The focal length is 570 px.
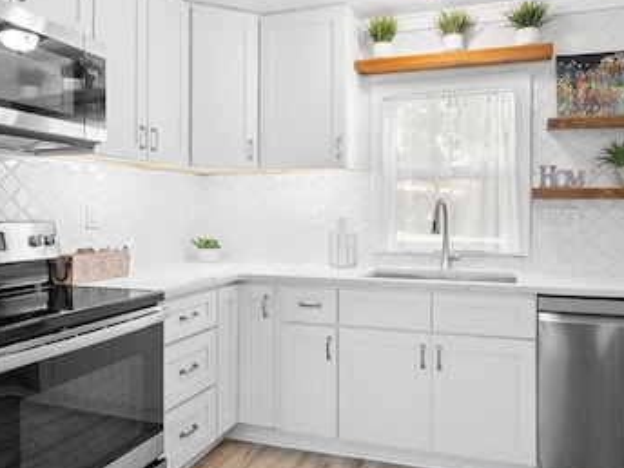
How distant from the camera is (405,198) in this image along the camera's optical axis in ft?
11.1

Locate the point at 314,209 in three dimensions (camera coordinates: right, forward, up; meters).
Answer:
(0.02, 3.56, 0.16)

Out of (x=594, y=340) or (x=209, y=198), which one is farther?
(x=209, y=198)

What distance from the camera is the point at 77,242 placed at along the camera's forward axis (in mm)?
2810

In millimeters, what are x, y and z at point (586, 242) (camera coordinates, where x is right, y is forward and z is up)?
(1492, 3014, -42)

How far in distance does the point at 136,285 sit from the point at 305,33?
1.69m

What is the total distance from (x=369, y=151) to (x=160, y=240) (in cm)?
136

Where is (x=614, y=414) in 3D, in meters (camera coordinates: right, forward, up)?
(1.29, 2.40, -0.77)

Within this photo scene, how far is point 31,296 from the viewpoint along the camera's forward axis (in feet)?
7.28

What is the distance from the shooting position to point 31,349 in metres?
1.67

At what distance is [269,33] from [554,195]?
1838 mm

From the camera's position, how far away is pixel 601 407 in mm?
2417

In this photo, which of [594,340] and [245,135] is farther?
[245,135]

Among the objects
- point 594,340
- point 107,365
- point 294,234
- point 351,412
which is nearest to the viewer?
point 107,365

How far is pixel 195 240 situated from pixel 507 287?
195 centimetres

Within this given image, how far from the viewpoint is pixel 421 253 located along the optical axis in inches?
132

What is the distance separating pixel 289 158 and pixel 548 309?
1.60 meters

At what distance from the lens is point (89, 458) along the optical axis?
6.31 feet

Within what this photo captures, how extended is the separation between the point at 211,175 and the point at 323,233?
874 mm

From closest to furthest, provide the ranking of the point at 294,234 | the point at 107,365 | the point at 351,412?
the point at 107,365 → the point at 351,412 → the point at 294,234

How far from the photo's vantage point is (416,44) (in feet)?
11.0

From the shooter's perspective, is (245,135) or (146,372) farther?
(245,135)

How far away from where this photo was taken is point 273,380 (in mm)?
2998
